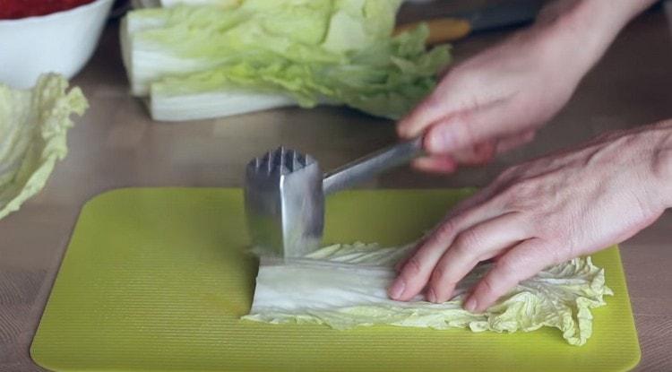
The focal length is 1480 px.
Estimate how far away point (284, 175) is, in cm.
94.1
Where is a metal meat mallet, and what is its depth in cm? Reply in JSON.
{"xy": [304, 195], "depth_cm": 95.4}
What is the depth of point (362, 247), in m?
0.999
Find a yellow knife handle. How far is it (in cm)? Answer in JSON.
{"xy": [441, 30], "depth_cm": 123.4}
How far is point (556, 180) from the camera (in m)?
0.928
